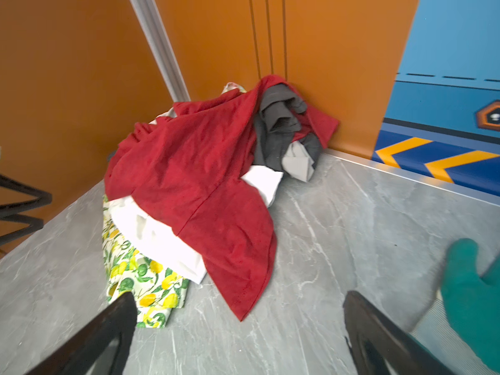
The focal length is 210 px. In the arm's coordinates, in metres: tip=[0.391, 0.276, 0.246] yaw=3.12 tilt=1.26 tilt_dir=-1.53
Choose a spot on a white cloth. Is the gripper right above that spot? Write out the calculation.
White cloth: at (153, 238)
Spot straight below the gripper: (276, 365)
Gap right in the image ≈ -0.176 m
Gap up in the image ≈ 0.151 m
Image right, in the arm's axes = (cos(yaw), sin(yaw)) = (cos(3.12), sin(3.12)) = (-1.000, 0.022)
Image up, in the arm's axes = (-sin(yaw), cos(yaw)) = (-0.022, -1.000)
Move = gap right × image right + gap up × image up = -0.176 × (-1.000, 0.022) + 0.151 × (-0.022, -1.000) = (0.173, -0.155) m
New position = tip + move = (0.391, 0.276) + (0.173, -0.155) = (0.564, 0.121) m
Length of the move = √(0.173² + (-0.155)²) = 0.232 m
Lined up (within 0.02 m)? 0.232 ≥ 0.02, so no
